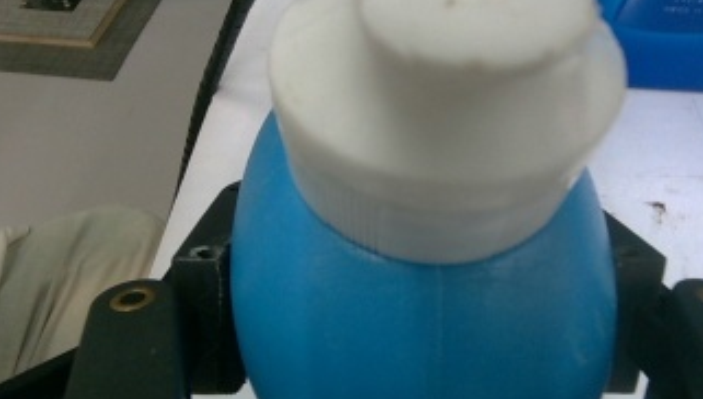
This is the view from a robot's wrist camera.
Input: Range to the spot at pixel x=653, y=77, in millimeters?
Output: 279 mm
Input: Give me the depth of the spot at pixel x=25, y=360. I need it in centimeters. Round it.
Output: 35 cm
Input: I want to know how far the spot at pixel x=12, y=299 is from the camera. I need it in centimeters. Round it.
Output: 35 cm
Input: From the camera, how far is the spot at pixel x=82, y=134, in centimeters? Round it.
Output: 112 cm
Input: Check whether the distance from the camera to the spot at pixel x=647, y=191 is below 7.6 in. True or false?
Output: false
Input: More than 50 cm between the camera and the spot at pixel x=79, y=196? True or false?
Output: true
